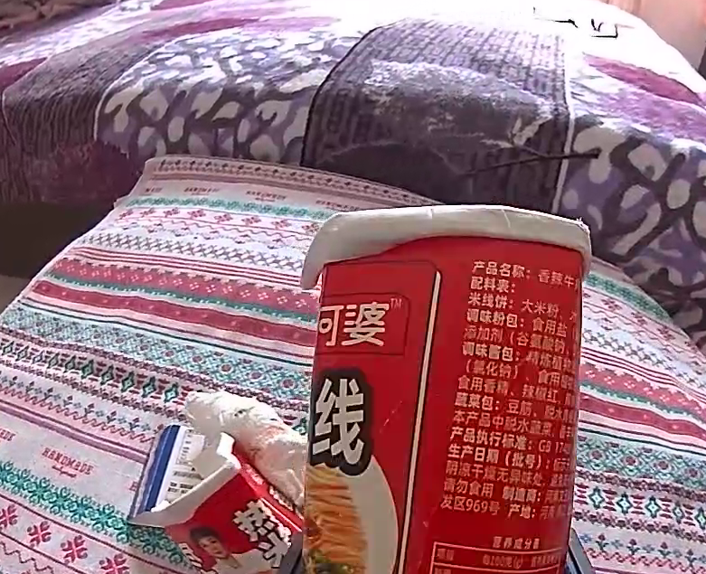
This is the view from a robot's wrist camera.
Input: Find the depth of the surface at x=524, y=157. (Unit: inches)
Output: About 20.5 inches.
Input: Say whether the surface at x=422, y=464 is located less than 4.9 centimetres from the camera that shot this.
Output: No.
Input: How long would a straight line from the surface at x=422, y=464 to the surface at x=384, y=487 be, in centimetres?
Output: My estimate is 0.8 centimetres.
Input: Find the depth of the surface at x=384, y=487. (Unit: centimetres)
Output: Close to 8.6 centimetres.
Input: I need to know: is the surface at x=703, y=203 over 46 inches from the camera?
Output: No.
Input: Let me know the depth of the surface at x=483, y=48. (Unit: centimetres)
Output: 68.1 centimetres from the camera.
